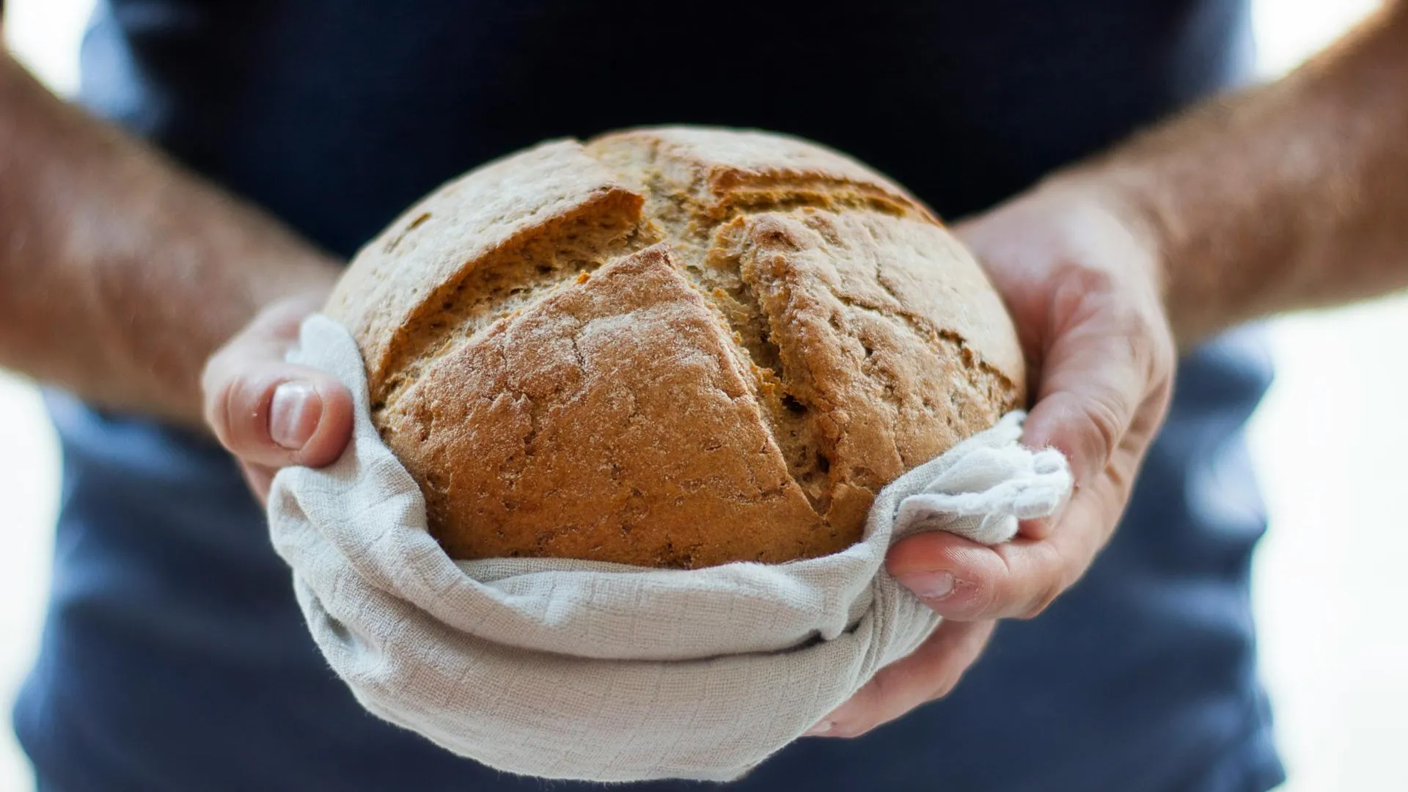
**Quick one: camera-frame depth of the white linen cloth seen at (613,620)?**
41.0 centimetres

